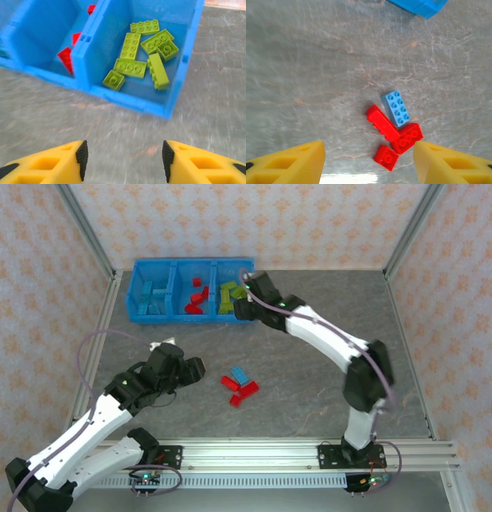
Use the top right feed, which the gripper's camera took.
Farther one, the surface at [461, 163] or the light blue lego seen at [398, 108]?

The light blue lego seen at [398, 108].

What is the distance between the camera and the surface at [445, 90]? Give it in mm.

Around 378 mm.

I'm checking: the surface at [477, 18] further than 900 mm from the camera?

No.

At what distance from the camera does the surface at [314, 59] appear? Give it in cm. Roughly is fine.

Around 24 cm.

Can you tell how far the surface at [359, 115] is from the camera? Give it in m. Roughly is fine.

Around 0.27 m.

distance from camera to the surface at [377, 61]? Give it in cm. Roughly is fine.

Around 30 cm.

